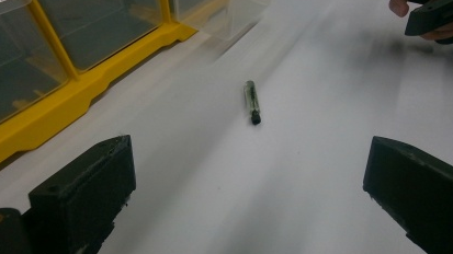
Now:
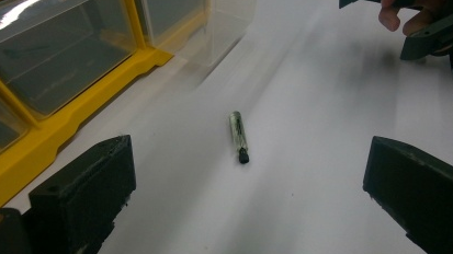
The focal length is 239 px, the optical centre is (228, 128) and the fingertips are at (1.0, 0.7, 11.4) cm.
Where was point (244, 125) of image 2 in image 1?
[257, 92]
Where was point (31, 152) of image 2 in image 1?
[69, 99]
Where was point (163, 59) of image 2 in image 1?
[186, 35]
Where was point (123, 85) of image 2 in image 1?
[148, 54]
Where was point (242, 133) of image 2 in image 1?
[256, 98]
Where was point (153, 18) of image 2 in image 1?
out of view
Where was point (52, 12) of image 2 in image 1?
out of view
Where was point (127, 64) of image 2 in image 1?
[154, 34]
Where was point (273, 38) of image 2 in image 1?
[288, 24]
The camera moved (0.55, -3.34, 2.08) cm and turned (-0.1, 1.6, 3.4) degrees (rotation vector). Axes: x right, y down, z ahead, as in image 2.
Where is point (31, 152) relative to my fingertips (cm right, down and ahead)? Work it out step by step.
In image 1: (69, 99)
Lens distortion: small
With the camera's turn undone = (69, 99) rotated by (0.1, -1.6, -3.4) degrees = (58, 108)
Parallax in y = 108 − 152 = -44 px
Pixels from centre = 108 − 128 = -20 px
Depth = (focal length × move down − pixels from centre × move ahead) ÷ parallax = (239 × (-3.34) − (-20) × 2.08) ÷ (-44) = (-798.26 − (-41.6)) ÷ (-44) = -756.66 ÷ (-44) = 17.2 cm
Right of the camera ≈ -14.4 cm
Down from the camera ≈ 1.8 cm
Offset = (right, down, depth) − fingertips = (-14.4, 1.8, 17.2) − (1.0, 0.7, 11.4) = (-15.4, 1.1, 5.8) cm
Between the fingers? no
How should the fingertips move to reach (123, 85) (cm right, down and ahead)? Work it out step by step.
In image 1: (148, 54)
Lens distortion: small
With the camera's turn undone = (148, 54) rotated by (0.1, -1.6, -3.4) degrees = (136, 58)
Parallax in y = 58 − 85 = -27 px
Pixels from centre = 58 − 128 = -70 px
Depth = (focal length × move down − pixels from centre × move ahead) ÷ parallax = (239 × (-3.34) − (-70) × 2.08) ÷ (-27) = (-798.26 − (-145.6)) ÷ (-27) = -652.66 ÷ (-27) = 24.2 cm
Right of the camera = (x − centre x) × depth ÷ focal length = (123 − 228) × 24.2 ÷ 239 = -10.6 cm
Down from the camera = (y − centre y) × depth ÷ focal length = (85 − 128) × 24.2 ÷ 239 = -4.4 cm
Offset = (right, down, depth) − fingertips = (-10.6, -4.4, 24.2) − (1.0, 0.7, 11.4) = (-11.6, -5.1, 12.8) cm
Between the fingers? no
